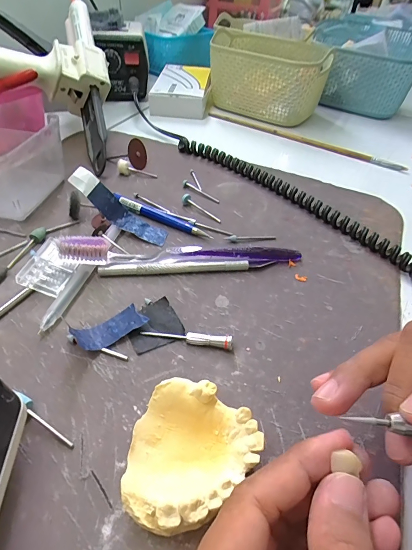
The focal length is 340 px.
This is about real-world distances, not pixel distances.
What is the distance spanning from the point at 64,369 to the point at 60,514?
0.07m

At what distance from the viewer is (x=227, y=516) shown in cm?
11.1

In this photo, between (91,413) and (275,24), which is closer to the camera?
(91,413)

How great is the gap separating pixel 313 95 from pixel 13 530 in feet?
1.76

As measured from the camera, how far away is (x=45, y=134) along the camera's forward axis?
0.978ft

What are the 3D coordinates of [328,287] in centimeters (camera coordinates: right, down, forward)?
(9.6, 1.0, 26.5)

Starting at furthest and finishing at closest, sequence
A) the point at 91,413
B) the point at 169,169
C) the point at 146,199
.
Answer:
the point at 169,169 > the point at 146,199 > the point at 91,413

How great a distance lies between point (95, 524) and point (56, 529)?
1.7 cm

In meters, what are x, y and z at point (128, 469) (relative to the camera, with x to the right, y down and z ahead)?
(-0.035, 0.088, 0.154)

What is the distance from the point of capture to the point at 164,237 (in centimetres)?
29.4

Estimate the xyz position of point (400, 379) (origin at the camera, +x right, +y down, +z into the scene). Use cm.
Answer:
(7.6, 4.1, 13.3)

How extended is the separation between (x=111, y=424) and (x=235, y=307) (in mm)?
111

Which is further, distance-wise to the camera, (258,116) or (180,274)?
(258,116)

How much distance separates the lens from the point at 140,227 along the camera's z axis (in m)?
0.29

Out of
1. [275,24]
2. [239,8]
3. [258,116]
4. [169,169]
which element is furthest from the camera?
[239,8]

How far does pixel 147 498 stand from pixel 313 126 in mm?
508

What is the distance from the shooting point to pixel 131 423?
7.21 inches

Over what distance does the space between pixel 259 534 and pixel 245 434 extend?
0.187ft

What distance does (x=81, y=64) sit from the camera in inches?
14.51

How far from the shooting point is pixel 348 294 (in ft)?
0.85

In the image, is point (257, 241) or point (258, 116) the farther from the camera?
point (258, 116)

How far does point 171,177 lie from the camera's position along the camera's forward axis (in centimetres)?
36.7

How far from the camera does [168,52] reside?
582 millimetres
